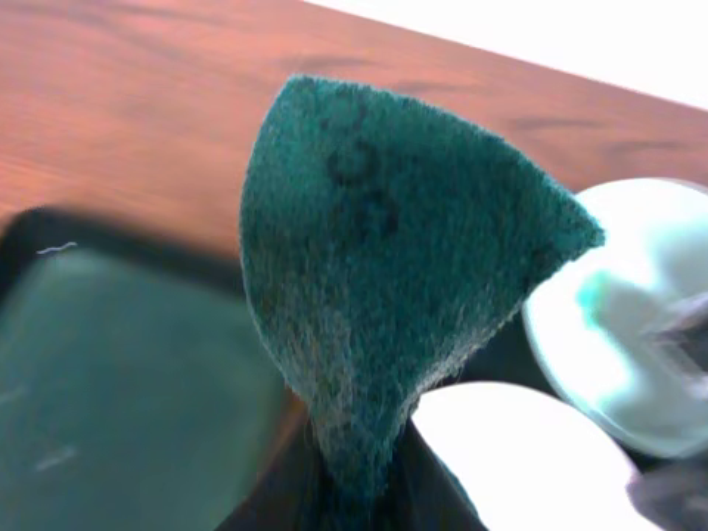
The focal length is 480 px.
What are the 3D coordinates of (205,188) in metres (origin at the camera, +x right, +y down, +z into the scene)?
(-0.107, -0.056, 0.345)

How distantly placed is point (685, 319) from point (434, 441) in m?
0.14

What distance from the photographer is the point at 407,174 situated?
74 millimetres

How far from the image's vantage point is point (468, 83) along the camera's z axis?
0.44m

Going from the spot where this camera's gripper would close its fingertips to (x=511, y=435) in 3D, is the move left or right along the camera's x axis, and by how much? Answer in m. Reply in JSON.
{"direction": "right", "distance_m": 0.093}

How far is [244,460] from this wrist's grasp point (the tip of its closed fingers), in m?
0.19

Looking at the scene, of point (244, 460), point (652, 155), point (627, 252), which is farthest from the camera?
point (652, 155)

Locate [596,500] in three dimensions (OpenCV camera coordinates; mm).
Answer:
(139, 135, 271)

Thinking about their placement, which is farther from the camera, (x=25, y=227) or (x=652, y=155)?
(x=652, y=155)

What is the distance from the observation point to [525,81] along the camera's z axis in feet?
1.49

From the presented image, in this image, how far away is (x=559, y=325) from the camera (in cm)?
31.5

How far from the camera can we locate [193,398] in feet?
0.90

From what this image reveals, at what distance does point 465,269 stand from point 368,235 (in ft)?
0.05

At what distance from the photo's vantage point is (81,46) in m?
0.39

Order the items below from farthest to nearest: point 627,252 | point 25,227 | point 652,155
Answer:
point 652,155, point 627,252, point 25,227

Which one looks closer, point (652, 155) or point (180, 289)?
point (180, 289)

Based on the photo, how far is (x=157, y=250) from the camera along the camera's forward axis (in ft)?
1.03

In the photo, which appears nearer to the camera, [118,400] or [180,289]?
[118,400]

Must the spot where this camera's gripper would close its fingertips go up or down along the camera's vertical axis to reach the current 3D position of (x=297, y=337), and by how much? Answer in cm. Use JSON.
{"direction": "up", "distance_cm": 2.2}

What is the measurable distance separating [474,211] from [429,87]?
390 millimetres

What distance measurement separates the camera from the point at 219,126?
375mm

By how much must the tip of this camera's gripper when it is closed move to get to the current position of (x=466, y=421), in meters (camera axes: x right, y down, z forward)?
(0.068, 0.059, 0.189)

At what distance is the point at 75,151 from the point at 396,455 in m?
0.36

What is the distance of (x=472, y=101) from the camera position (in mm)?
431

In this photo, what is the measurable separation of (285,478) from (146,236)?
290 millimetres

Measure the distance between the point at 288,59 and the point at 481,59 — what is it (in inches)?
7.31

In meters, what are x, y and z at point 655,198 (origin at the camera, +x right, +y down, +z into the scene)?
(0.214, -0.048, 0.338)
